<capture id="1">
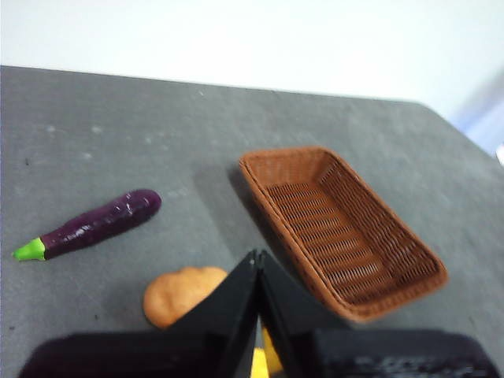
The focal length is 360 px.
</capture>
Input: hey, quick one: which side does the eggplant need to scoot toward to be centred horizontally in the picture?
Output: right
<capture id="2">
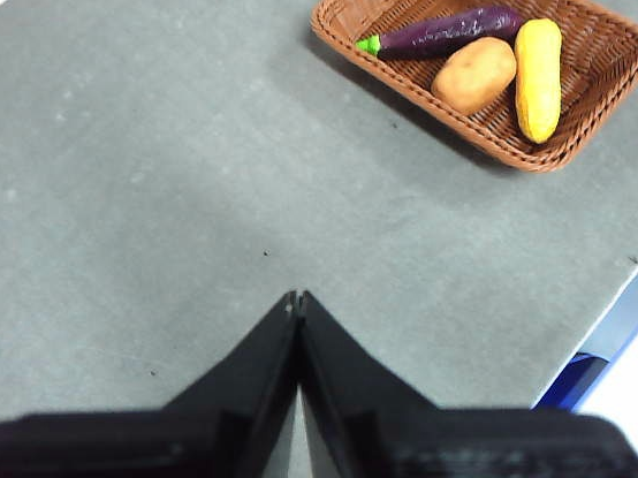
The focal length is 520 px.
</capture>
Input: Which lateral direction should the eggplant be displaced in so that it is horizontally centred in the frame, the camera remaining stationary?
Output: left
